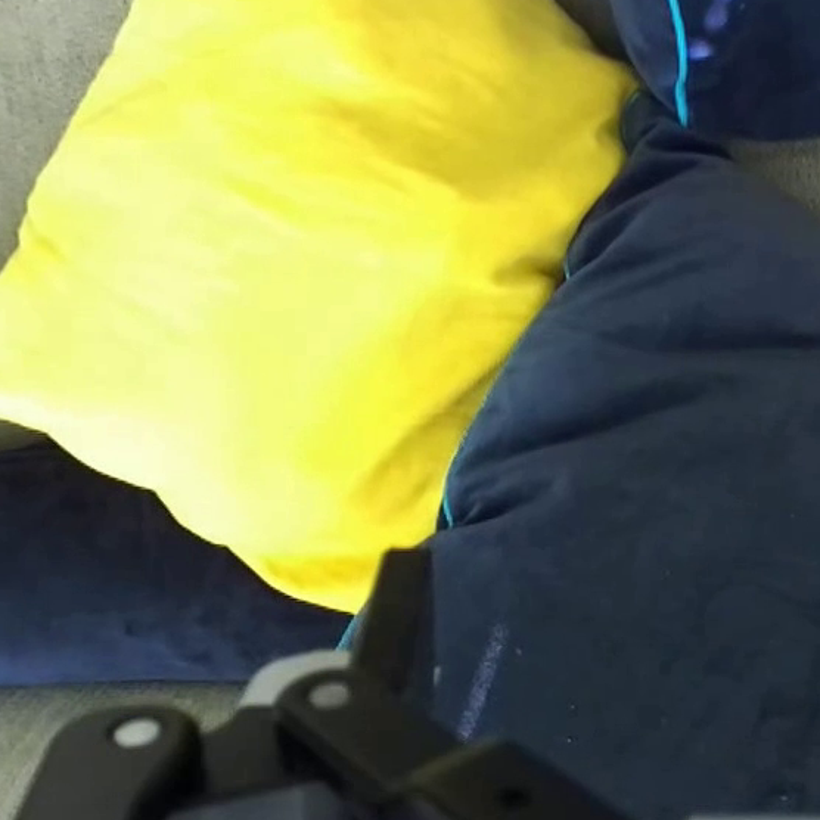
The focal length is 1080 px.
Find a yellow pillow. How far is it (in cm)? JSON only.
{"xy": [332, 167], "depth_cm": 54.8}
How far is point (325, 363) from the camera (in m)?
0.567
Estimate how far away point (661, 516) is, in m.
0.476
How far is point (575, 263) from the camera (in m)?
0.562
